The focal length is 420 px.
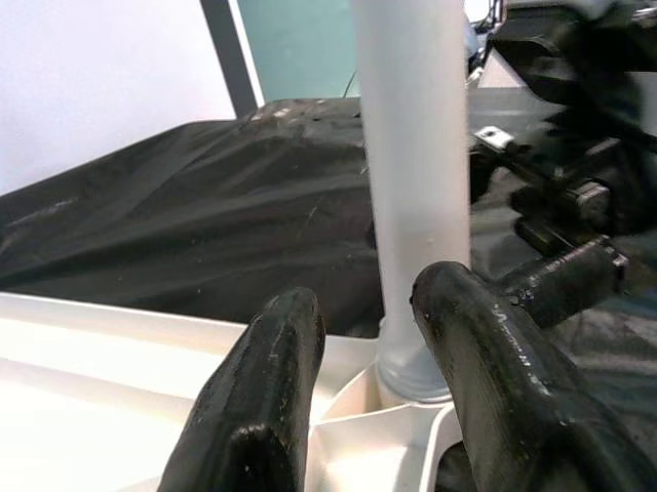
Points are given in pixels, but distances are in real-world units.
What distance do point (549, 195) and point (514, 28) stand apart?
0.204ft

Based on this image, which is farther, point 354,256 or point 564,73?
point 354,256

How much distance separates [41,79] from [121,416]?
0.495 m

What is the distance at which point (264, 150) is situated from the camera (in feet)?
1.613

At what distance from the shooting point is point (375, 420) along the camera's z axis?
159mm

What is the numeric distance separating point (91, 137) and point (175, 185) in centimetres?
21.3

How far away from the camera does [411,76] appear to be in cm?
11.8

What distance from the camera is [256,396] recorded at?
0.200 ft

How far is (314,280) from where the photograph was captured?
0.937 ft

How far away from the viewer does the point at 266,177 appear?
43.3 centimetres

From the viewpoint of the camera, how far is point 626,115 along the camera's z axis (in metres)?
0.140

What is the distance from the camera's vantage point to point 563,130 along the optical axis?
6.31 inches

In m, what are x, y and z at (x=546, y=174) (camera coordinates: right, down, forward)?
(0.079, -0.026, 0.153)

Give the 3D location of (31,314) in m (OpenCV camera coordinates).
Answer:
(-0.218, 0.050, 0.297)

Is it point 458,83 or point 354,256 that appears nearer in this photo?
point 458,83

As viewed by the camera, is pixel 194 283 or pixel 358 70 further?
pixel 194 283

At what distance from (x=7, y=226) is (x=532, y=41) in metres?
0.539

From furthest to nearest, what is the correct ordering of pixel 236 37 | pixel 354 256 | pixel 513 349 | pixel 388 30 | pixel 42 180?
pixel 236 37 → pixel 42 180 → pixel 354 256 → pixel 388 30 → pixel 513 349

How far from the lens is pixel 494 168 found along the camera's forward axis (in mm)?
185

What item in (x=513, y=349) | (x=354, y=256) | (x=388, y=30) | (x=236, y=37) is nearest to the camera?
(x=513, y=349)

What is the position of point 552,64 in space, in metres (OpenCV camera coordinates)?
(0.072, -0.059, 0.134)

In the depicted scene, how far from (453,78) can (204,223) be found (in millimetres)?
303

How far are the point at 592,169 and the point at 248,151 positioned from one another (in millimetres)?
409
